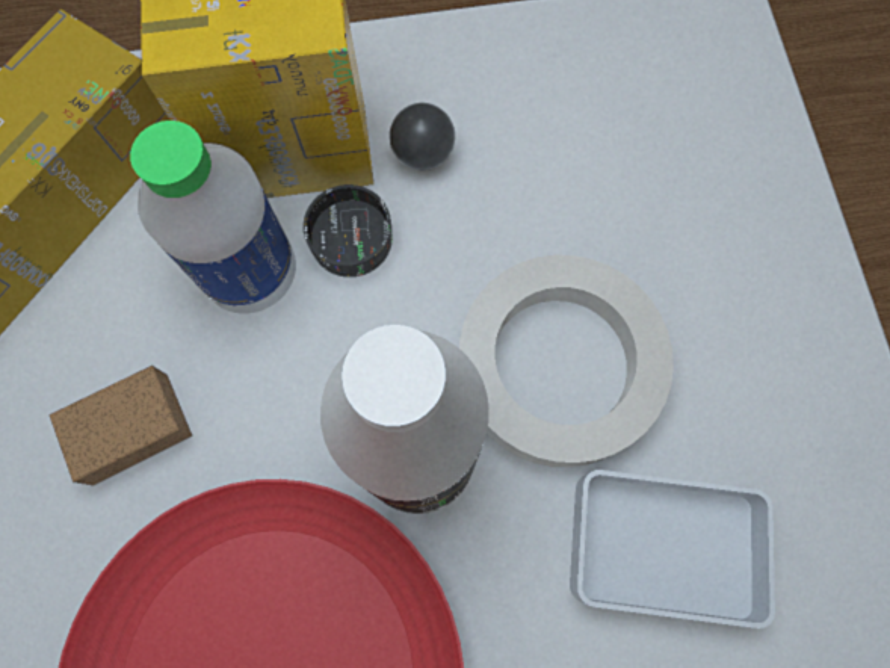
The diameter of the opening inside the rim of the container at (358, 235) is 4.7 cm.
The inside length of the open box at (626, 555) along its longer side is 9.0 cm.
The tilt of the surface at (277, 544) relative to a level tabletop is 0°.
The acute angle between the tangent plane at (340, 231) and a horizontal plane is 0°.
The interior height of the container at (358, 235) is 1.6 cm.
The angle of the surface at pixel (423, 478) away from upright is 25°.
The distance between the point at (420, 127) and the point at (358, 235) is 7.2 cm.
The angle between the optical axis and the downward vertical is 16°.
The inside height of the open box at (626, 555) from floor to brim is 2.2 cm.
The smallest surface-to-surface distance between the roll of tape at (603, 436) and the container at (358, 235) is 6.1 cm.
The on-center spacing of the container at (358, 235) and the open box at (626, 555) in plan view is 24.4 cm.
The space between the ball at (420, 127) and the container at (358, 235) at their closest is 2.6 cm.
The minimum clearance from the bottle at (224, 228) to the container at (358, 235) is 1.0 cm.
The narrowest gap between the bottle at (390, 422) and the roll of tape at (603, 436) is 0.6 cm.
